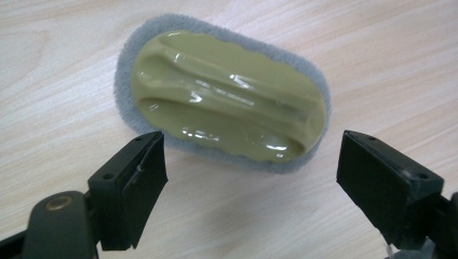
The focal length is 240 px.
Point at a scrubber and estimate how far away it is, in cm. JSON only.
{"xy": [212, 87], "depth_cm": 13.1}
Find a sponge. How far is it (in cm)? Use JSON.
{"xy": [169, 23], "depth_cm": 15.4}
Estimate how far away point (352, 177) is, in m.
0.09
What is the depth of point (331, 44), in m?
0.17
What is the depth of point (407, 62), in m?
0.18
